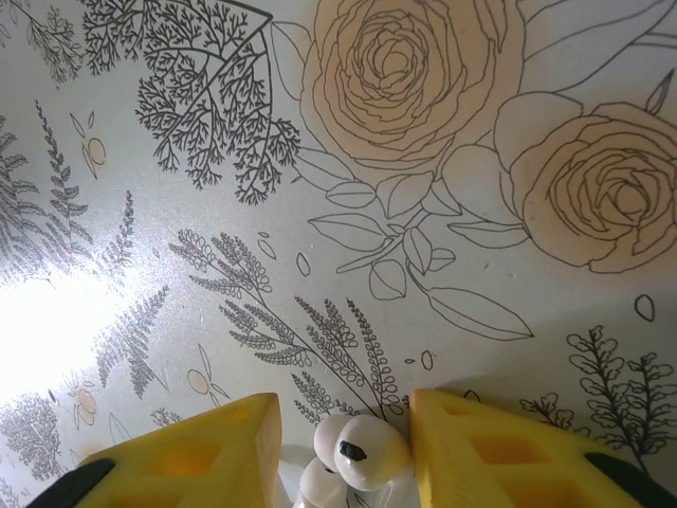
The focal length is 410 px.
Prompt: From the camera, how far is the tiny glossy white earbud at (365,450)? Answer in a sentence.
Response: Along the camera's viewing axis, the tiny glossy white earbud at (365,450) is 9.0 cm out.

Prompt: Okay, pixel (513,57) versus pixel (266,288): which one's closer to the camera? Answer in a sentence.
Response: Out of pixel (513,57) and pixel (266,288), closest to the camera is pixel (513,57).

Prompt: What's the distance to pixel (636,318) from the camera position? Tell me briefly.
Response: Measured from the camera, pixel (636,318) is 6.9 cm away.

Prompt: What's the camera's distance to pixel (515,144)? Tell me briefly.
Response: The camera sees pixel (515,144) at a depth of 7.0 cm.

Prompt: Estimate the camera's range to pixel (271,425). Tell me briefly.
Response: The z-distance from the camera to pixel (271,425) is 8.3 cm.

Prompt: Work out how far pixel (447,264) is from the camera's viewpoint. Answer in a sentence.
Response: The estimated depth of pixel (447,264) from the camera is 8.1 cm.

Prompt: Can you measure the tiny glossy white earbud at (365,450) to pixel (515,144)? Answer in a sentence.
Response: Measured in 3D, the distance from the tiny glossy white earbud at (365,450) to pixel (515,144) is 7.0 cm.

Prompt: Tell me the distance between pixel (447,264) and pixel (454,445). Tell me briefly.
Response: Between pixel (447,264) and pixel (454,445), the distance is 3.2 cm.

